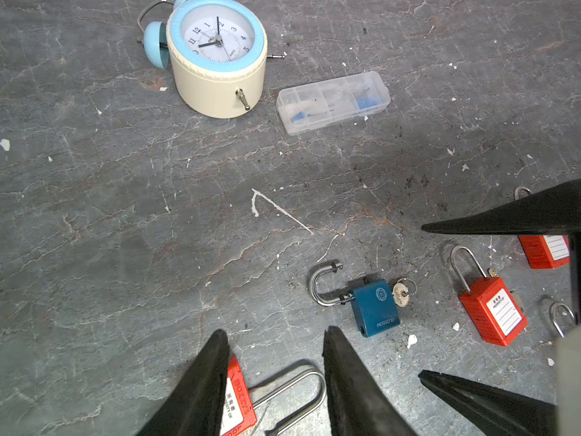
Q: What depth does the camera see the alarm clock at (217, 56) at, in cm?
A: Roughly 19.0 cm from the viewpoint.
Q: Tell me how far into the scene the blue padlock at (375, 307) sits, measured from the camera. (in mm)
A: About 219 mm.
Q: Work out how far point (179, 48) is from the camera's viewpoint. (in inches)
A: Point (179, 48) sits about 6.9 in away.
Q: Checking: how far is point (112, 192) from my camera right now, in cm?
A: It's roughly 19.4 cm from the lens.
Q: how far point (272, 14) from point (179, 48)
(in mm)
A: My estimate is 157 mm.
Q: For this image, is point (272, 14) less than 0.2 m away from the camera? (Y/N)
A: N
